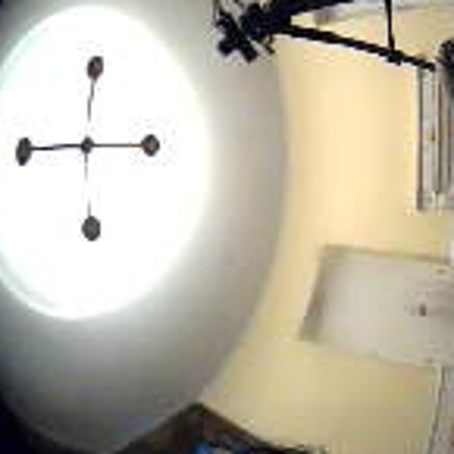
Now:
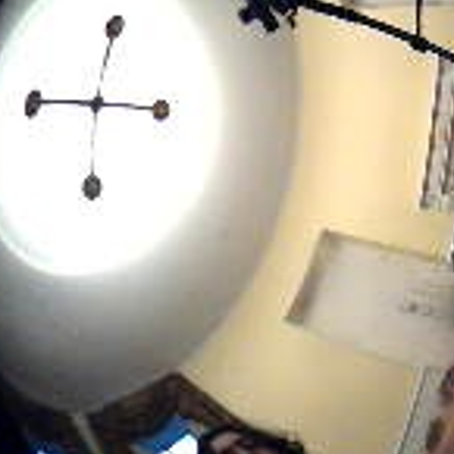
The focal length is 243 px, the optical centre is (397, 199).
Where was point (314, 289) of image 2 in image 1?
[323, 304]
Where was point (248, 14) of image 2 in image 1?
[226, 45]
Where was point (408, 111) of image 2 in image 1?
[394, 117]
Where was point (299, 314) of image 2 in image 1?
[310, 331]
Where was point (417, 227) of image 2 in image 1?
[418, 229]
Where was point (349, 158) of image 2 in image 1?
[341, 170]
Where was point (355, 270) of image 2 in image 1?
[361, 280]
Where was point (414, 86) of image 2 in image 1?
[397, 92]
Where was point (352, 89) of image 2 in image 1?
[336, 102]
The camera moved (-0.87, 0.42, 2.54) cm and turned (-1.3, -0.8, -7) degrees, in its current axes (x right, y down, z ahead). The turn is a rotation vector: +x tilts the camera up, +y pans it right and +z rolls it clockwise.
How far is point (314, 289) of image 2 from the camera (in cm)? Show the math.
Same point in image 1: (323, 304)
Lens distortion: too large to triangulate
Depth by eye: about 317.1 cm
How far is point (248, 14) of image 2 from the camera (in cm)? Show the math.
Same point in image 1: (226, 45)
Lens distortion: too large to triangulate
Depth by eye: about 40.4 cm
